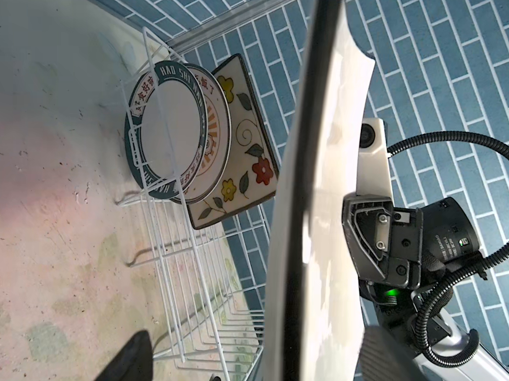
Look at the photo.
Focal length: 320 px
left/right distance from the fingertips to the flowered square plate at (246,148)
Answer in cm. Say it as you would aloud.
Left one centimetre.
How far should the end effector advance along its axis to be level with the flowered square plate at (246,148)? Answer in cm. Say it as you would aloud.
Thirty-seven centimetres.
